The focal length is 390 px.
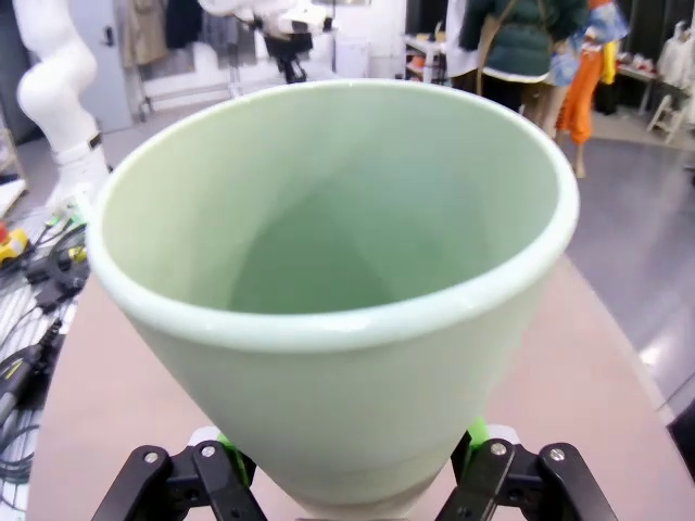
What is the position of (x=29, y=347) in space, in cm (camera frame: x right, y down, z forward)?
(-52.6, 12.4, 48.2)

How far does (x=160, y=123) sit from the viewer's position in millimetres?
3205

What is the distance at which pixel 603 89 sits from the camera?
3512 mm

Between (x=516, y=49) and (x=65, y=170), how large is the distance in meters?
1.696

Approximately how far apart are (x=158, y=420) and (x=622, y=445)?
40.9 cm

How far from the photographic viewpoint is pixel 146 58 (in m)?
2.877

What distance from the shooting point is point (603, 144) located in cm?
296.1

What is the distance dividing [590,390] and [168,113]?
4080mm

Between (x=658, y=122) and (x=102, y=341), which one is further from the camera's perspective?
(x=658, y=122)

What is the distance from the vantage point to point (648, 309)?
1.504 meters

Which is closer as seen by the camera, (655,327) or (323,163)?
(323,163)

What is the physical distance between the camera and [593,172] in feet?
8.304

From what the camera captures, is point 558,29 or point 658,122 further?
point 658,122

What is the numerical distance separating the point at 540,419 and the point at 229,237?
0.304 m

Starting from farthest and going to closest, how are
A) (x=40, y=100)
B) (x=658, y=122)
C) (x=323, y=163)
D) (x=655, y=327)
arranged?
(x=658, y=122), (x=655, y=327), (x=40, y=100), (x=323, y=163)

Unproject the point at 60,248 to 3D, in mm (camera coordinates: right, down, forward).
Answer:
(-594, -48, 649)

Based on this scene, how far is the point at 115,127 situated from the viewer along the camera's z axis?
3.226m

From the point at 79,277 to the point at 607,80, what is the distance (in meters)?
2.797

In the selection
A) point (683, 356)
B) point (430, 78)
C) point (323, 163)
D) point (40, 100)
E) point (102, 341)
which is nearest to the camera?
point (323, 163)

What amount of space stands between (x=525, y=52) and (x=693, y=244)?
5.839ft

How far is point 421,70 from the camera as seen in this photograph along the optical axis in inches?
104.14

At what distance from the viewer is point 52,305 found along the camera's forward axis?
56.9cm

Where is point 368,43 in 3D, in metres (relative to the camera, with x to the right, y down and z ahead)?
(0.163, -2.225, 3.409)
